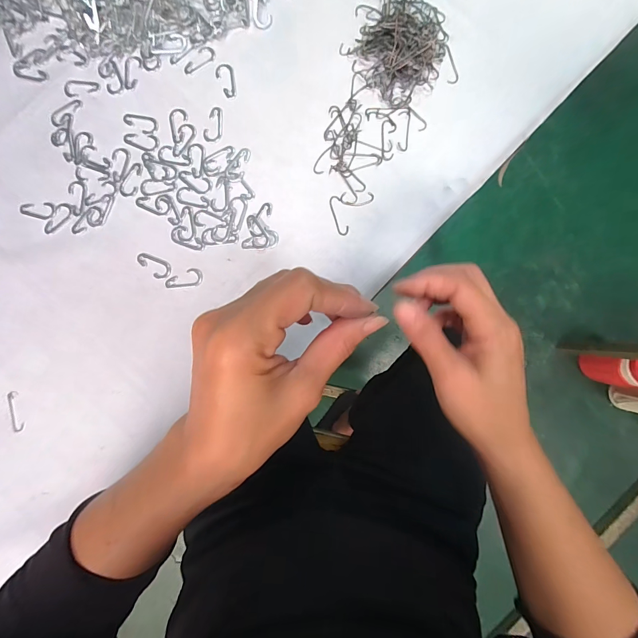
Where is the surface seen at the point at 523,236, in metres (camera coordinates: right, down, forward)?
(0.690, -0.279, 1.122)

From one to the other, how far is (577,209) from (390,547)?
1.30 metres

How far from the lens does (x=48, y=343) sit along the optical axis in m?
0.34

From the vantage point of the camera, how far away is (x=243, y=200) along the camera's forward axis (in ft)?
1.11

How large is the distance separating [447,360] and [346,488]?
0.685ft

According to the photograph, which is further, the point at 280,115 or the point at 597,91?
the point at 597,91

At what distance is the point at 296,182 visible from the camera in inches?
13.33

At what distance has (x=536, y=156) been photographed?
3.473 feet

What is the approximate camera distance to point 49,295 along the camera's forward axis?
0.34 metres

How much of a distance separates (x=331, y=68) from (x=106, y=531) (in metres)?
0.42

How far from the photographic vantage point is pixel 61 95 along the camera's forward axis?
34.8 cm

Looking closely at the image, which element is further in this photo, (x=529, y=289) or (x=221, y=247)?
(x=529, y=289)

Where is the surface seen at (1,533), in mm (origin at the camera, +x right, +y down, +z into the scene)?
(-313, 211, 328)

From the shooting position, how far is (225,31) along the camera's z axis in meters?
0.34

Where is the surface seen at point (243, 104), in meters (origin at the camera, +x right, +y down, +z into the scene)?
(-0.078, -0.221, 0.343)

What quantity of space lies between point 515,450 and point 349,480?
192mm

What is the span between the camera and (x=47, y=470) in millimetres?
336

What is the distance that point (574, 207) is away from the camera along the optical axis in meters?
1.14

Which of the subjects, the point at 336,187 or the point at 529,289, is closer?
the point at 336,187

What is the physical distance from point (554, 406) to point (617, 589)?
105.6 cm

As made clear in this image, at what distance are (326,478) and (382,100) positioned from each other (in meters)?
0.39
